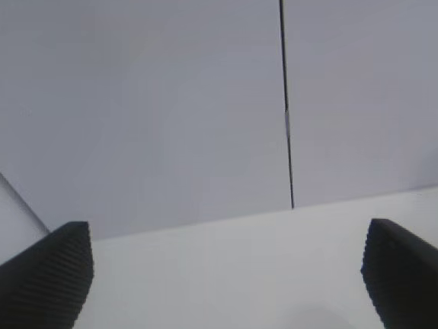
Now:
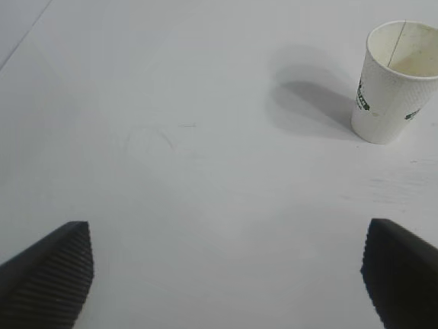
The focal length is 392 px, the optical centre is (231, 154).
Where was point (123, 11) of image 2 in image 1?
[103, 323]
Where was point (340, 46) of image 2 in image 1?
[337, 310]
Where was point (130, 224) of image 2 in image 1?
out of view
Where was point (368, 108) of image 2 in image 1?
out of view
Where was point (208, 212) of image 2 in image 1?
out of view
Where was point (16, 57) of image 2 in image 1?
out of view
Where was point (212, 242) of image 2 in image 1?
out of view
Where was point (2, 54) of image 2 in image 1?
out of view
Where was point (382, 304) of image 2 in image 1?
on the gripper
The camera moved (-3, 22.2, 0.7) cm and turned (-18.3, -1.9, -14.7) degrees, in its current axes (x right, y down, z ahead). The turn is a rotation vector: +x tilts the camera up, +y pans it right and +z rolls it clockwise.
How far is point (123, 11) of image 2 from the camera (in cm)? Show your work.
In image 1: (103, 323)
Lens distortion: small
Corrected for the turn = (103, 323) rotated by (18.3, 1.9, 14.7) degrees = (105, 156)
Shift in y = 156 - 11 = 145 px
Pixels from centre = 156 - 154 = 2 px
Depth = (focal length * move down - pixels from centre * move ahead) / shift = (392 * 22.2 - 2 * 0.7) / 145 = (8702.4 - 1.4) / 145 = 8701 / 145 = 60.0 cm
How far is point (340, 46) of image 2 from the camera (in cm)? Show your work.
In image 1: (337, 310)
Lens distortion: small
Corrected for the turn = (337, 310) rotated by (18.3, 1.9, 14.7) degrees = (317, 200)
Shift in y = 200 - 46 = 154 px
Pixels from centre = 200 - 154 = 46 px
Depth = (focal length * move down - pixels from centre * move ahead) / shift = (392 * 22.2 - 46 * 0.7) / 154 = (8702.4 - 32.2) / 154 = 8670.2 / 154 = 56.3 cm
